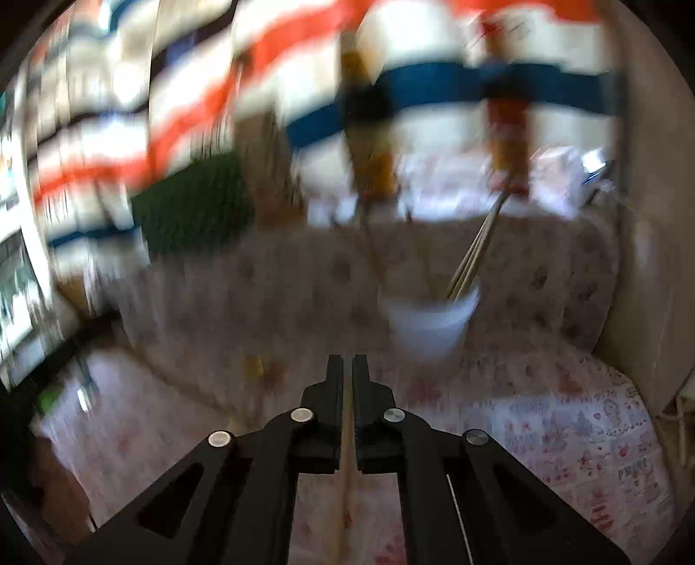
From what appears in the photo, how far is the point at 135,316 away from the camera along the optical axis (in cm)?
46.9

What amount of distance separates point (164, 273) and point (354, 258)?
0.325 metres

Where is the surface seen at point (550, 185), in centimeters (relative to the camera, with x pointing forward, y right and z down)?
(29.7, 31.0, -16.4)

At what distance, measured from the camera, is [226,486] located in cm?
5.2

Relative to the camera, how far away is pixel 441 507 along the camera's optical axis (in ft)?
0.139

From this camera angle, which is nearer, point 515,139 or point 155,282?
point 515,139

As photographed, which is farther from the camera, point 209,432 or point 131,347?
point 131,347

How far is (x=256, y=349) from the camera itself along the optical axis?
35.9cm

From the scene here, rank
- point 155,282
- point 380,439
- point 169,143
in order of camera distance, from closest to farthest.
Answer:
point 380,439
point 169,143
point 155,282

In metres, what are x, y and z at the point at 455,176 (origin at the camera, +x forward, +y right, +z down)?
(0.346, 0.159, -0.172)

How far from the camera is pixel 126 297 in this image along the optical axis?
0.446 meters

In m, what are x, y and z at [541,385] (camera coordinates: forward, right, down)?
(0.219, 0.208, 0.100)

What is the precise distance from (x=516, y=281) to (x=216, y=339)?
451 mm

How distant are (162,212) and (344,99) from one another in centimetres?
27.8

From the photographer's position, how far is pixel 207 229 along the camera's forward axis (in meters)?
0.299

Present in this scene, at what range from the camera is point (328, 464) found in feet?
0.215

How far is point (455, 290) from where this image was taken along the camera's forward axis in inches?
9.71

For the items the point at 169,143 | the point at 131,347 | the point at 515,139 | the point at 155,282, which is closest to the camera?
the point at 515,139

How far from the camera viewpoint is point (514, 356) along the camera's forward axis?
26.4 cm

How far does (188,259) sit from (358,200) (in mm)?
265

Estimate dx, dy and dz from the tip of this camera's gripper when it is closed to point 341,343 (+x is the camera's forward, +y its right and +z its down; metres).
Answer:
(0.214, -0.010, 0.030)

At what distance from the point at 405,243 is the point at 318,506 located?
11.03 inches

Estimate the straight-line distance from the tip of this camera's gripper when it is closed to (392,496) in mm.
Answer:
137

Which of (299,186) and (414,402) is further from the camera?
(299,186)

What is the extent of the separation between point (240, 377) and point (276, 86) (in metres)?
0.380

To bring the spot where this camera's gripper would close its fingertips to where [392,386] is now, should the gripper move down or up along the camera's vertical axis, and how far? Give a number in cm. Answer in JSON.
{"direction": "down", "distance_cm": 6.3}

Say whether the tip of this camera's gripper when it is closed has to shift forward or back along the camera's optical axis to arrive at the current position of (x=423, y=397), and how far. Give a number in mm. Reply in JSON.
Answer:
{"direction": "forward", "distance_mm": 121}
